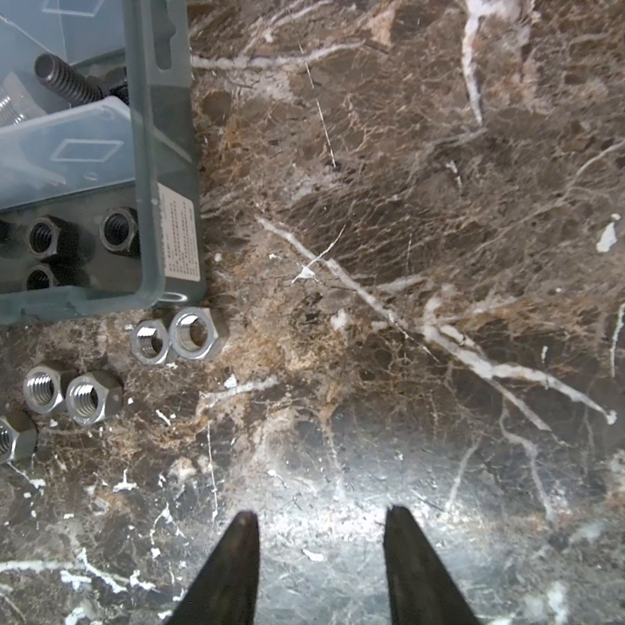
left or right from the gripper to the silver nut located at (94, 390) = Left.
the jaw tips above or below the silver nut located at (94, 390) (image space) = Below.
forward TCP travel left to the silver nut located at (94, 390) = 8.9cm.
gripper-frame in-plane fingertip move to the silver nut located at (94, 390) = 11.4cm to the left and 2.4cm down.
